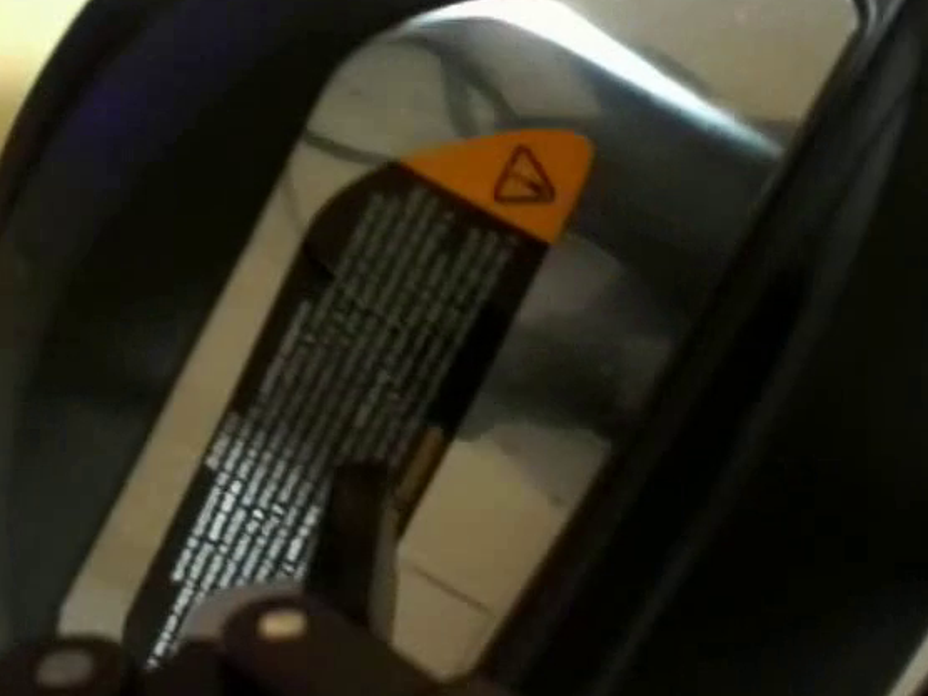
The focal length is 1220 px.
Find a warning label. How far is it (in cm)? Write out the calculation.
Pixel: (394, 311)
Edges: (257, 339), (448, 438)
Size in pixels = sqrt((448 - 257)^2 + (438 - 339)^2) = 215 px
Actual size ≈ 3.5 cm
Depth = focal length * actual size / size in pixels = 1220 * 3.5 / 215 = 19.9 cm
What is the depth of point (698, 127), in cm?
18.4
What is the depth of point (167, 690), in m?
0.114
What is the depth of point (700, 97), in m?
0.183
